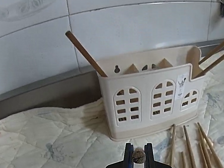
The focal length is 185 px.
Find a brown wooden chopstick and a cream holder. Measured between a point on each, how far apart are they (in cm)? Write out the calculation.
Brown wooden chopstick: at (139, 156), depth ≈ 12.2 cm
Cream holder: at (153, 100), depth ≈ 30.6 cm
Difference in the image plane ≈ 4.6 cm
Depth difference = 30.6 − 12.2 = 18.4 cm
Straight-line distance = √(difference in the image plane² + depth difference²) = √(4.6² + 18.4²) = 19.0 cm
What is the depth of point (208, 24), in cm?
41.9
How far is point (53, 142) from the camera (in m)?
0.34
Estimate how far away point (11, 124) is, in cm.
29.6
